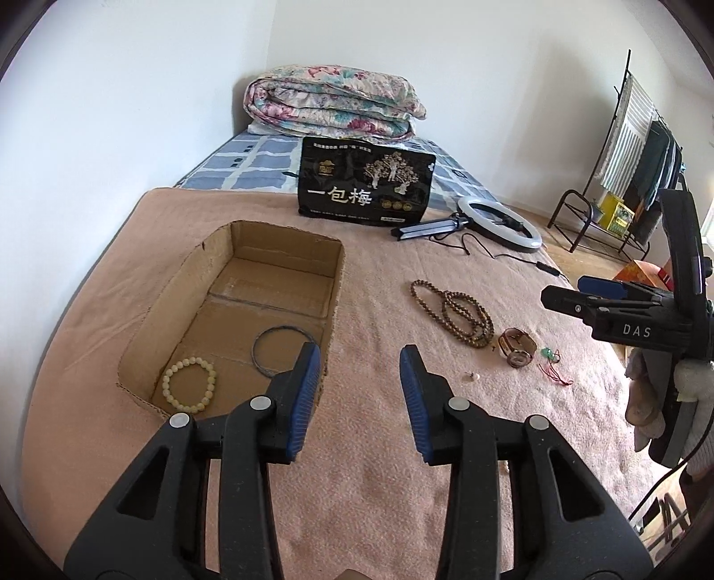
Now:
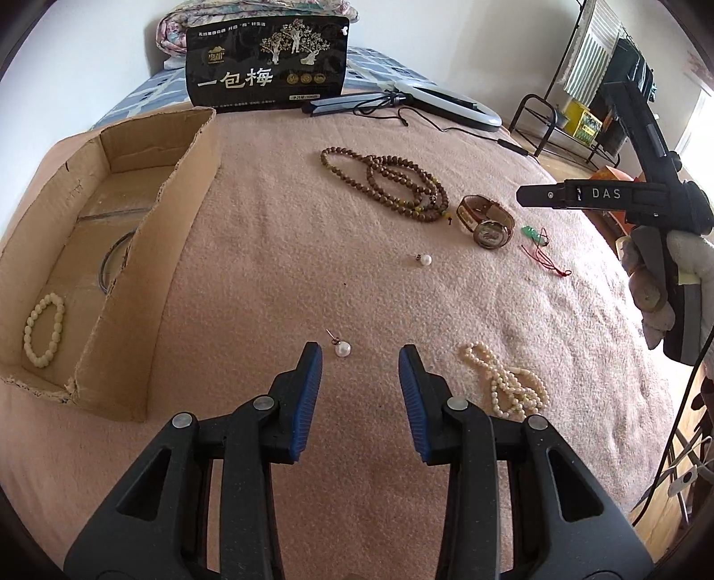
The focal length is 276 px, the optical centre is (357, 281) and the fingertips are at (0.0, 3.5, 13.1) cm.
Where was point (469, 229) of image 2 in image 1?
[505, 354]
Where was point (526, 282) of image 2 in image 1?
[537, 391]
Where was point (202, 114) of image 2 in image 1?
[332, 243]
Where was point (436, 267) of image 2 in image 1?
[481, 381]
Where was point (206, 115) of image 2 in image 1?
[336, 245]
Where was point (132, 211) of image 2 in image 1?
[271, 307]
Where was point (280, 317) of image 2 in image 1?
[392, 407]
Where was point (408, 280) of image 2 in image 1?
[465, 389]
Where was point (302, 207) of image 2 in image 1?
[401, 332]
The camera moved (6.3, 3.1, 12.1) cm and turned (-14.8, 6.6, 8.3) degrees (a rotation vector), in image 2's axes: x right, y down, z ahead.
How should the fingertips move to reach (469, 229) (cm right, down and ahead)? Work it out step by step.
Same point in image 1: (505, 354)
Lens distortion: too large to triangulate
Depth: about 23.8 cm
Right of the camera: about 10.4 cm
Down from the camera: about -4.9 cm
From the fingertips = (right, down, depth) - fingertips = (10.4, -4.9, 23.8) - (0.0, 3.5, 13.1) = (10.4, -8.4, 10.7) cm
Between the fingers? no
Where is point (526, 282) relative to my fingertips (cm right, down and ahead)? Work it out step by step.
Same point in image 1: (537, 391)
Lens distortion: too large to triangulate
Depth: about 21.8 cm
Right of the camera: about 15.4 cm
Down from the camera: about 0.1 cm
From the fingertips = (right, down, depth) - fingertips = (15.4, 0.1, 21.8) - (0.0, 3.5, 13.1) = (15.4, -3.4, 8.7) cm
Between the fingers? no
